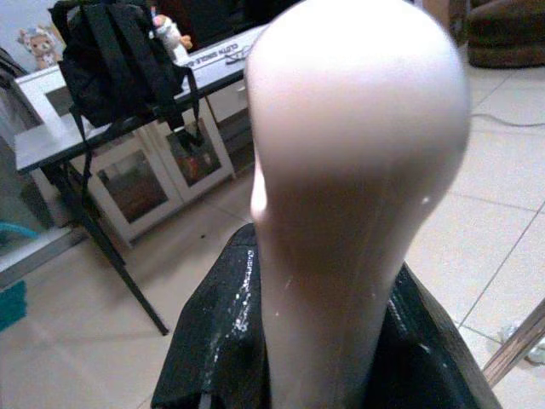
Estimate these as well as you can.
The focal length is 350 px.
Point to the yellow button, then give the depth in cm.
I can't tell, because I don't see any yellow button.
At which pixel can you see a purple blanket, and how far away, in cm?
This image doesn't seem to have a purple blanket in it.
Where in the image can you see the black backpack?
(119, 60)
